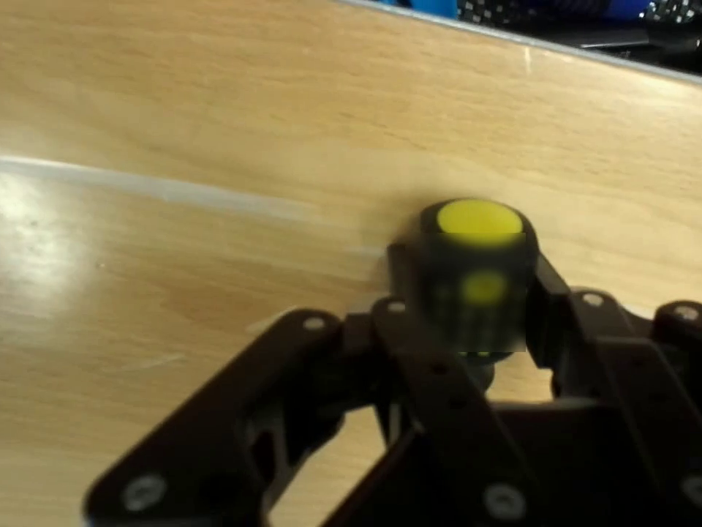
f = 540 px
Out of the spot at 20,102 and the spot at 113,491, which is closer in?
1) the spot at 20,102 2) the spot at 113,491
2
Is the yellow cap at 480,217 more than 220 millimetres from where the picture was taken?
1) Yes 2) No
2
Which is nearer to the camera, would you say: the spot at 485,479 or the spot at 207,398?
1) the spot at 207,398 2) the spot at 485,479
2
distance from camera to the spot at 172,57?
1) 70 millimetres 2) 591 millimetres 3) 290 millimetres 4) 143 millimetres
4
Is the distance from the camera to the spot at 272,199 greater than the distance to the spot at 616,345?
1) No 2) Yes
2
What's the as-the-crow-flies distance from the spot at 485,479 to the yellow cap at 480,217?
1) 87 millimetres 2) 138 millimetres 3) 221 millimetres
1
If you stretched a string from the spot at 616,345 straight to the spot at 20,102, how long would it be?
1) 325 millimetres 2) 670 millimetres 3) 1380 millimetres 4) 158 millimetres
4
